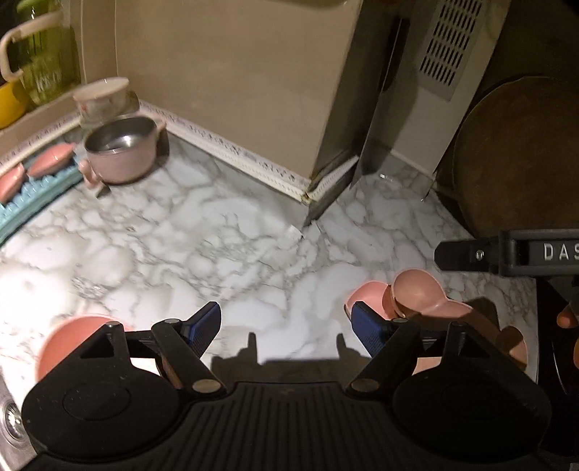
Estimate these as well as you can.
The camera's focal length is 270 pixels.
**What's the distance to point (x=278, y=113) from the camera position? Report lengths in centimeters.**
about 29.3 cm

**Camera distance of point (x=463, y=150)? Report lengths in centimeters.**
about 36.8 cm

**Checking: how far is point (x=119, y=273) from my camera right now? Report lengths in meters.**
about 0.285 m

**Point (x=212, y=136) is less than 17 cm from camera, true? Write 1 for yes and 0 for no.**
0

